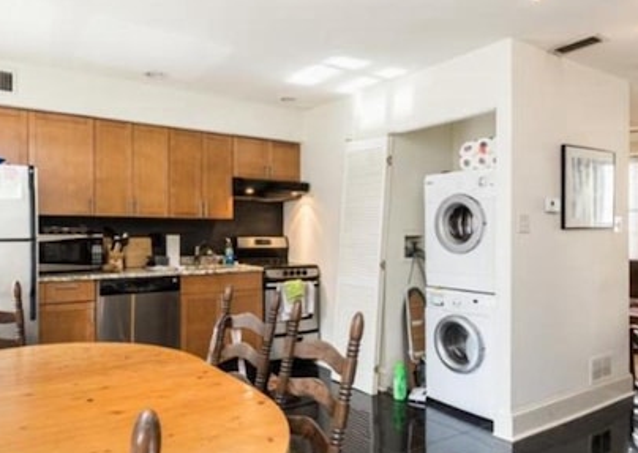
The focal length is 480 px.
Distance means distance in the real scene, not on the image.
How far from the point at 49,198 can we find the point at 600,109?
4.11m

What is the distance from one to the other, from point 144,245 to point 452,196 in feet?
8.33

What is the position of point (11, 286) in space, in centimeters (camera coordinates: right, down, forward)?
(-193, 38, 281)

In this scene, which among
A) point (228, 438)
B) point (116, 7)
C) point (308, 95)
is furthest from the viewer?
point (308, 95)

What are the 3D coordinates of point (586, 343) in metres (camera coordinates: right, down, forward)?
(1.86, 0.83, 3.62)

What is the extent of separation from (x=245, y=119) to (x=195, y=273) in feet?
5.08

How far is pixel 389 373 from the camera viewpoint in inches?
158

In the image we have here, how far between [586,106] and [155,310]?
3.47 metres

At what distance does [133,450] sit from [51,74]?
3.63 m

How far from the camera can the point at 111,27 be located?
110 inches

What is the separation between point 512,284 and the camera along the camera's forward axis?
10.2 ft

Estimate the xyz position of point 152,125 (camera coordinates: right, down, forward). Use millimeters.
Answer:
(-1395, -840, 3904)

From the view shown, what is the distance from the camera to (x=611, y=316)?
3.83 meters

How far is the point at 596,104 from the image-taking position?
12.4 feet

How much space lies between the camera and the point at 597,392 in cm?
366

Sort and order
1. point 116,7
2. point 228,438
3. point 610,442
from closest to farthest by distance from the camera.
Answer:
1. point 228,438
2. point 116,7
3. point 610,442

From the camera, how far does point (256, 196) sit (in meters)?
4.69

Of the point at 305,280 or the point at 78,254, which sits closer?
the point at 78,254

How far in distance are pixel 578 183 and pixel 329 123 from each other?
208 centimetres

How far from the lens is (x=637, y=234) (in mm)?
6860

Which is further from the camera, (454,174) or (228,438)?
(454,174)

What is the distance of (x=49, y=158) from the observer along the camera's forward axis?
3.40 metres

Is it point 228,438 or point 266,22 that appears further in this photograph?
point 266,22
